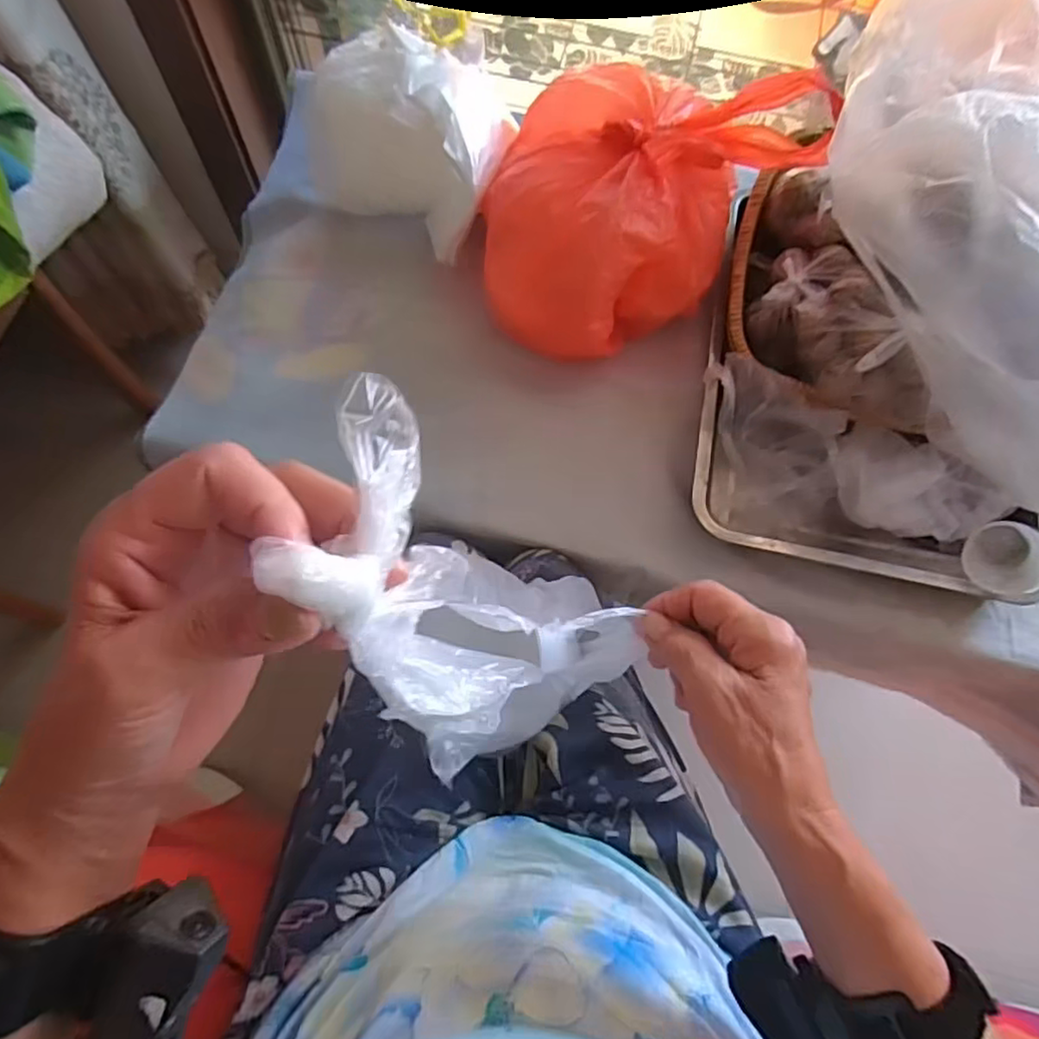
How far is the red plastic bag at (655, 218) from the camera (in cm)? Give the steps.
Edge pixels: (806, 70), (548, 357)
Real span ~ 37.1 cm
Apparent span = sqrt((806 - 548)**2 + (357 - 70)**2) = 386 px
Focal length ~ 650 px
Distance from the camera = focal length * real span / apparent span = 650 * 37.1 / 386 = 62.5 cm
